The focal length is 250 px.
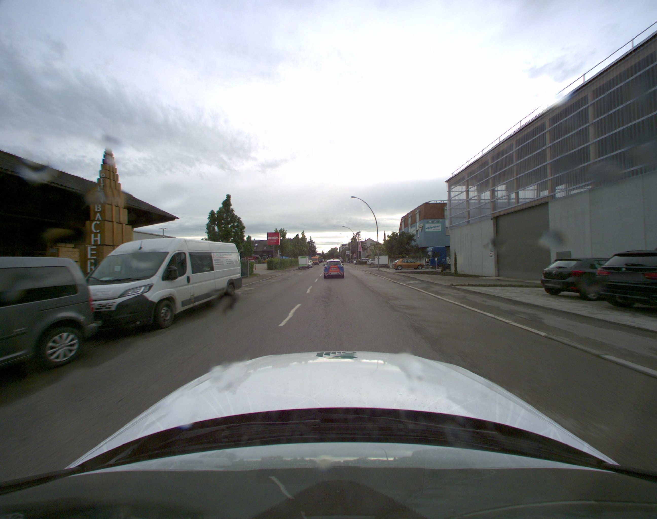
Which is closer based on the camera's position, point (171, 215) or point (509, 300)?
point (509, 300)

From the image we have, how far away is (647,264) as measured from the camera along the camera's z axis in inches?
245

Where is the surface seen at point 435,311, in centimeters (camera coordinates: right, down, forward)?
(296, 152, 711)

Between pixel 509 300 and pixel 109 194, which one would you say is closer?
pixel 509 300

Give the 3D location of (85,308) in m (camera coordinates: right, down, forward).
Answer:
(-4.55, 0.91, 4.52)

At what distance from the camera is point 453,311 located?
23.2 feet

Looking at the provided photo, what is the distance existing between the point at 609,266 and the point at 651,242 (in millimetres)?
10214

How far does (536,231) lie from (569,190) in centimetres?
414

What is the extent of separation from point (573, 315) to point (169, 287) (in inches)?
407

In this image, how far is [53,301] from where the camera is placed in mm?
4020

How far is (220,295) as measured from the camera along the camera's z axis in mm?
9615

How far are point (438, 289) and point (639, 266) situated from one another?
6.24 meters

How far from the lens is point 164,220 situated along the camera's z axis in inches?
794

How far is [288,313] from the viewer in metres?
7.11

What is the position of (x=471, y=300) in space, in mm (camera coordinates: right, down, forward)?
(4875, 1470, 8646)

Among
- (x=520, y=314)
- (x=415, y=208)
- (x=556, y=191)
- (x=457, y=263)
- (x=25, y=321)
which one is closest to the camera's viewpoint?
(x=25, y=321)

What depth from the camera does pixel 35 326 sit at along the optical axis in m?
3.73

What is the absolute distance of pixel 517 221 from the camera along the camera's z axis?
22.0 meters

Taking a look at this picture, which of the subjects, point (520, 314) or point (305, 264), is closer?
point (520, 314)

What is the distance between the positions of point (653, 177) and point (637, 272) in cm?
1116

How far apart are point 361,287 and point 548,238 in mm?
16638

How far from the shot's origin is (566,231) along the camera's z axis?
1719cm

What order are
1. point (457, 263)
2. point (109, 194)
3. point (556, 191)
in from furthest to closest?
point (457, 263)
point (556, 191)
point (109, 194)
